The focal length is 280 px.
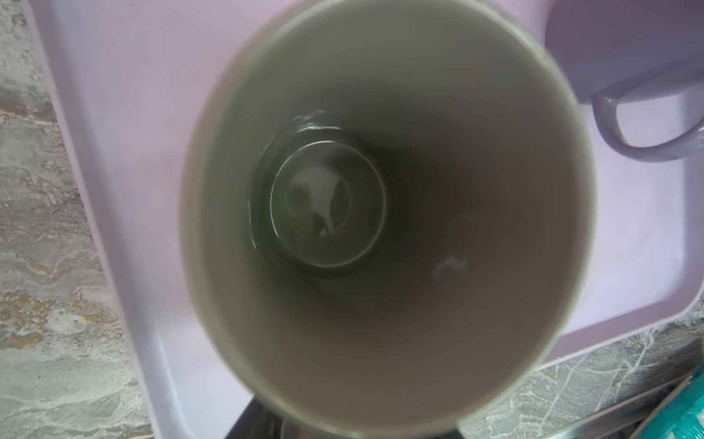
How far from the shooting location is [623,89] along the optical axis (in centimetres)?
16.2

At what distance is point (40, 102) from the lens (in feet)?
0.43

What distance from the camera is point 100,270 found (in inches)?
5.57

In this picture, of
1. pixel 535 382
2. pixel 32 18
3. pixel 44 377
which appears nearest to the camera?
pixel 32 18

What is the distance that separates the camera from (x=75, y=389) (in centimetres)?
14.3

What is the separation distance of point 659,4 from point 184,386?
11.28 inches

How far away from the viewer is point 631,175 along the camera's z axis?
20.8 centimetres

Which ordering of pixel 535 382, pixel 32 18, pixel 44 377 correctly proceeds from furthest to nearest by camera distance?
pixel 535 382, pixel 44 377, pixel 32 18

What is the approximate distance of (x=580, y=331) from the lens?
210 mm

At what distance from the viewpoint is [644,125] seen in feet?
0.68

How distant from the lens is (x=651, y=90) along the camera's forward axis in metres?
0.16

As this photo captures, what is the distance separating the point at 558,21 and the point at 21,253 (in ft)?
1.03

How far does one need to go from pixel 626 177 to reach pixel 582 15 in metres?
0.11

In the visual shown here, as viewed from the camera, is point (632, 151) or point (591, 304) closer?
point (632, 151)

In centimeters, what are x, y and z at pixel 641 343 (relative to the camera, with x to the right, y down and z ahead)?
(23.0, 9.2, 22.9)

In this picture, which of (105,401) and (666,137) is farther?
(666,137)

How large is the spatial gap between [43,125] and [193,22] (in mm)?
85

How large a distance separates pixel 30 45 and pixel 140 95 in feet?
0.16

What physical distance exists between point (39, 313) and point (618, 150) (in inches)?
12.26

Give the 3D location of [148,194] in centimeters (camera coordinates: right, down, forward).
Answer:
(-10.4, -1.2, 14.1)

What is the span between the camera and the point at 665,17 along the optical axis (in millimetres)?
130

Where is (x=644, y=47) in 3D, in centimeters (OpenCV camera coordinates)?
(13.9, -7.7, 14.1)

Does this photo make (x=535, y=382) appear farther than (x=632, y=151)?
Yes
